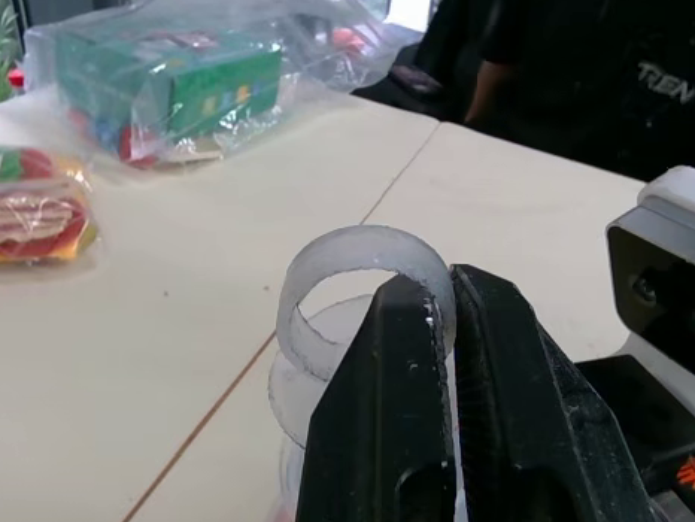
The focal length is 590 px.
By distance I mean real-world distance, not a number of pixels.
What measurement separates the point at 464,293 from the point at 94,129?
495 mm

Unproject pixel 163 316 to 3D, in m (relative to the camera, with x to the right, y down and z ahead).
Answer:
(-0.116, 0.036, 0.381)

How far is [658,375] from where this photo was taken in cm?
17.0

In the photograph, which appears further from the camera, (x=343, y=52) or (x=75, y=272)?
(x=343, y=52)

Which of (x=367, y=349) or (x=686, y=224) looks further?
(x=686, y=224)

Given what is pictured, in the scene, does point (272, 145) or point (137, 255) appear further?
point (272, 145)

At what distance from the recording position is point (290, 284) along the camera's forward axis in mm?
104

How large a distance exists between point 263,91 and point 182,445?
15.12 inches

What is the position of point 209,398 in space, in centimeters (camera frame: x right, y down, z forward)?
(-7.6, 7.7, 33.6)

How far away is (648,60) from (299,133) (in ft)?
1.782

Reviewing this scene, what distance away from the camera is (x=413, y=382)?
6.6 centimetres

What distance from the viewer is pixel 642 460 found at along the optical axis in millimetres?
146

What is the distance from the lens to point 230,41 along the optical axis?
0.567 meters

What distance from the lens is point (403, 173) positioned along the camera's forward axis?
1.894 feet

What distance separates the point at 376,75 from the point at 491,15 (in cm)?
38.6

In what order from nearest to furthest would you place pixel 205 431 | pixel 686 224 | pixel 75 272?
pixel 686 224 → pixel 205 431 → pixel 75 272

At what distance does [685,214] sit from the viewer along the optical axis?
0.462 feet

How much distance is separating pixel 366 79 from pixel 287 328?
614 millimetres

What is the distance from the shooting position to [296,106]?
63.0cm

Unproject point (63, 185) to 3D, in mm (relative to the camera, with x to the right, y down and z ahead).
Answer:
(-199, -53, 423)

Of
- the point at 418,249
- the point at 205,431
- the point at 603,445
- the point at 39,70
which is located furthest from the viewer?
the point at 39,70

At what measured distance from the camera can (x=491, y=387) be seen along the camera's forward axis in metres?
0.067

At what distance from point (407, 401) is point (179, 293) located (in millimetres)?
357
